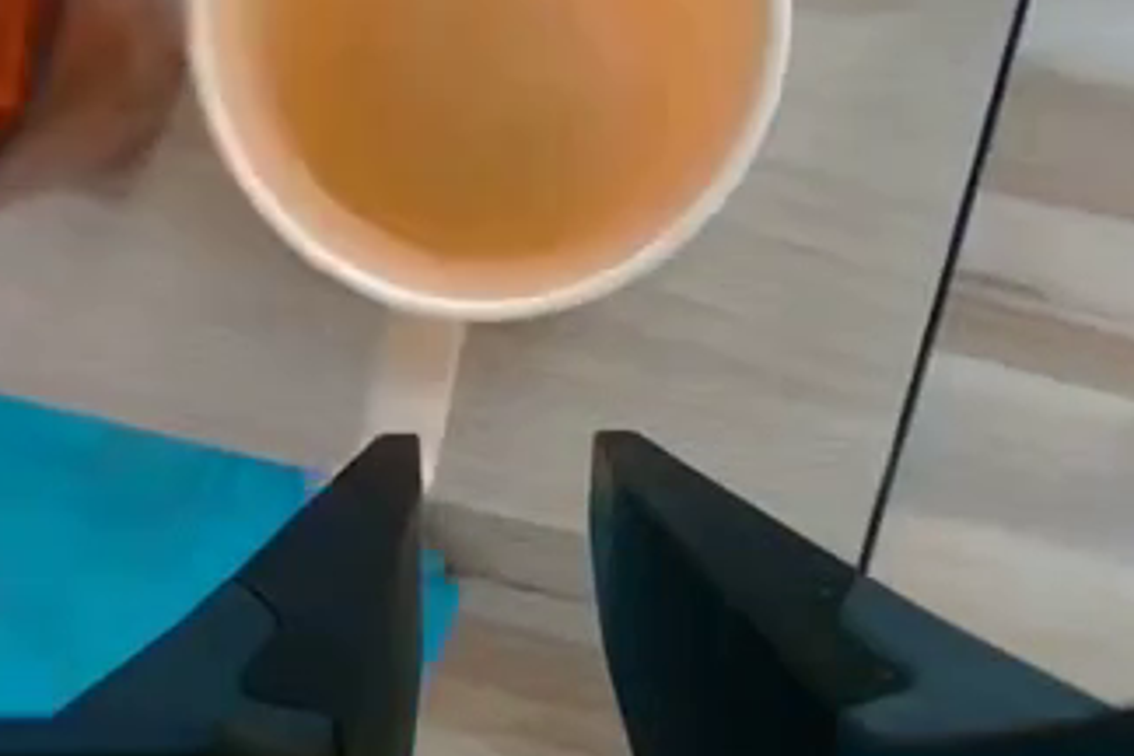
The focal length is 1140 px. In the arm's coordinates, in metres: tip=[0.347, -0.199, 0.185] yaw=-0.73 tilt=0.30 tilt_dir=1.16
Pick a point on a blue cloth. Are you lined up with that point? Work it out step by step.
Blue cloth: pixel (33, 530)
Spot straight below the gripper: (527, 322)
Gap right in the picture ≈ -0.126 m
Gap up in the picture ≈ -0.056 m
Picture right, in the arm's axes = (cos(yaw), sin(yaw)) = (cos(-0.73), sin(-0.73)) = (0.745, -0.667)
Picture up, in the arm's axes = (-sin(yaw), cos(yaw)) = (0.667, 0.745)
Move = gap right × picture right + gap up × picture up = -0.126 × (0.745, -0.667) + (-0.056) × (0.667, 0.745) = (-0.131, 0.042) m
Goal = tip + move = (0.347, -0.199) + (-0.131, 0.042) = (0.216, -0.157) m
Distance to move = √((-0.131)² + 0.042²) = 0.138 m
Lined up (within 0.02 m)? 0.138 ≥ 0.02, so no
